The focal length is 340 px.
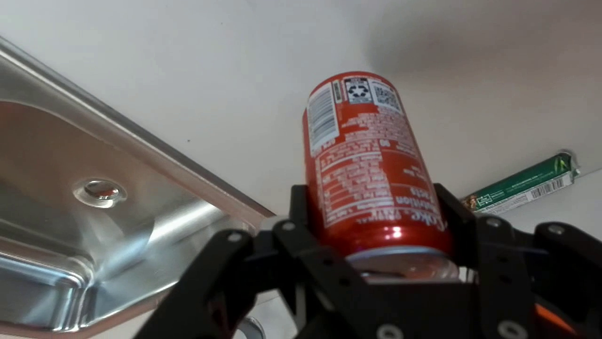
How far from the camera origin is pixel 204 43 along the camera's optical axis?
0.726 ft

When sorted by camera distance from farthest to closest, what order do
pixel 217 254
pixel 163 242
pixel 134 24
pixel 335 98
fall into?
pixel 163 242
pixel 134 24
pixel 335 98
pixel 217 254

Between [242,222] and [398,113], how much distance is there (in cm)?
27.1

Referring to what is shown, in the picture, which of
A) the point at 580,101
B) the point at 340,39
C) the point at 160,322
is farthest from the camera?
the point at 580,101

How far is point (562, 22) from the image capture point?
0.249 m

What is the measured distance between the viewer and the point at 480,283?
3.44 inches

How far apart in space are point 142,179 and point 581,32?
0.479 m

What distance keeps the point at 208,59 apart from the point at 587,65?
0.994 feet

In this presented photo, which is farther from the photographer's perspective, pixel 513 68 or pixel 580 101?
pixel 580 101

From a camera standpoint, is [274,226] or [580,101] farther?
[580,101]

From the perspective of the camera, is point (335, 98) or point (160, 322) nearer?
point (160, 322)

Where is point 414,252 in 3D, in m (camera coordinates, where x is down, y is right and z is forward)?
(0.027, 0.037, 0.114)

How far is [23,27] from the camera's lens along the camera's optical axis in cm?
19.8

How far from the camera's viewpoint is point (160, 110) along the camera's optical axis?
25.6 cm

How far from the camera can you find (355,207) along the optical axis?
123mm

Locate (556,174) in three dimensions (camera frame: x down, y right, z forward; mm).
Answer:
(5, 272, 372)

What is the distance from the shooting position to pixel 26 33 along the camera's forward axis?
20.1 cm

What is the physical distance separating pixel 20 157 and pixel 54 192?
0.250 feet

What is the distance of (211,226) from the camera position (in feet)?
1.598

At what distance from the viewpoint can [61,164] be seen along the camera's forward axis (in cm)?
42.0

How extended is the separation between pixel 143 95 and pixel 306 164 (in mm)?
148

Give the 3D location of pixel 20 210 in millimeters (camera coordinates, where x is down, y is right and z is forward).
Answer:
(55, -390, 477)

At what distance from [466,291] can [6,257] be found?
65.7cm
